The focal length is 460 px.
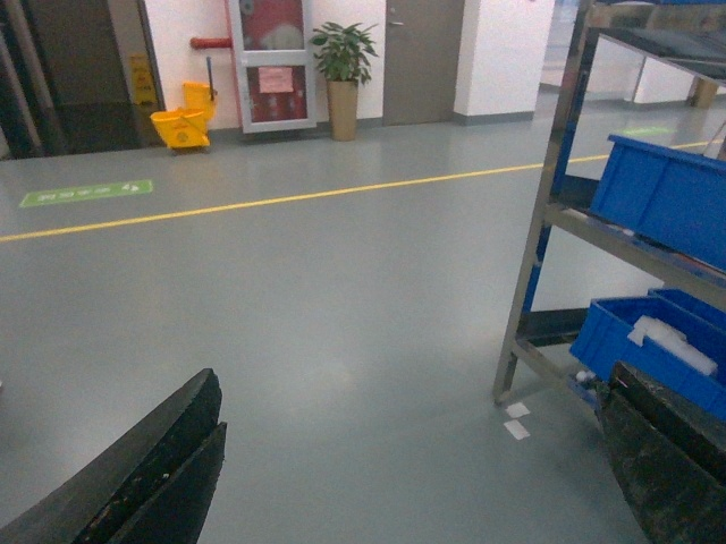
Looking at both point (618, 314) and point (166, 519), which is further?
point (618, 314)

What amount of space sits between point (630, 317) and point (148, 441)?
1414mm

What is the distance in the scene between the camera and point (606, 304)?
1.21m

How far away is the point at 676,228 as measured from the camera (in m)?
0.88

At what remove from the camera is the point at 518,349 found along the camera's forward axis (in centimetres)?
128.3

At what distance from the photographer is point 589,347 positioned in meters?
1.20

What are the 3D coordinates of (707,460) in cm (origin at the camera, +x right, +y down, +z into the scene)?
(5.5, 2.9, 7.5)

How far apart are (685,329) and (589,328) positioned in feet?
0.90

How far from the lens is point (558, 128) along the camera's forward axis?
39.38 inches

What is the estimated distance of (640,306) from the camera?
126.6cm

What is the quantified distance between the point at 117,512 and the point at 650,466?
9.2cm

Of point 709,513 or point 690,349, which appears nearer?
point 709,513

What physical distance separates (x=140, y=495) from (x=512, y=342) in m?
1.31

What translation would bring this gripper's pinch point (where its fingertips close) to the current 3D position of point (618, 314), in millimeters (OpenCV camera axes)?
(663, 66, 1146)

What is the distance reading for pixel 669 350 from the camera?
1.02 m

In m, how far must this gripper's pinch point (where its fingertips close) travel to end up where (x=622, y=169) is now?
1.05

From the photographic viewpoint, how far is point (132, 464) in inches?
2.77

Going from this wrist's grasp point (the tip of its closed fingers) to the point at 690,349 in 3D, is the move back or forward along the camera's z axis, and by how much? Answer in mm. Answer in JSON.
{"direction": "forward", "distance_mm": 901}

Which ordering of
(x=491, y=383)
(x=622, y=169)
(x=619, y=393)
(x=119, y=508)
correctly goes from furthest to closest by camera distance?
(x=491, y=383)
(x=622, y=169)
(x=619, y=393)
(x=119, y=508)

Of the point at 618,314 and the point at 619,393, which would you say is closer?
the point at 619,393

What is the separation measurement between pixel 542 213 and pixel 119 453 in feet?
3.70

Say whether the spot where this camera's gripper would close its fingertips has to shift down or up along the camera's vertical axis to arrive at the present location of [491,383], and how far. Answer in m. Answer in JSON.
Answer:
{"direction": "down", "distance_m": 0.321}

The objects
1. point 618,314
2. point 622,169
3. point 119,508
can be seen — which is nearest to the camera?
point 119,508

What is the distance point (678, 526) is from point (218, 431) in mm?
91

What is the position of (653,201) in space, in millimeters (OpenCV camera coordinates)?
(562, -162, 911)

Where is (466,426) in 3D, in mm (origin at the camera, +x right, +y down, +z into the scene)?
(283, 438, 1380)

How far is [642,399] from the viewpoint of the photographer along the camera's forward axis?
89mm
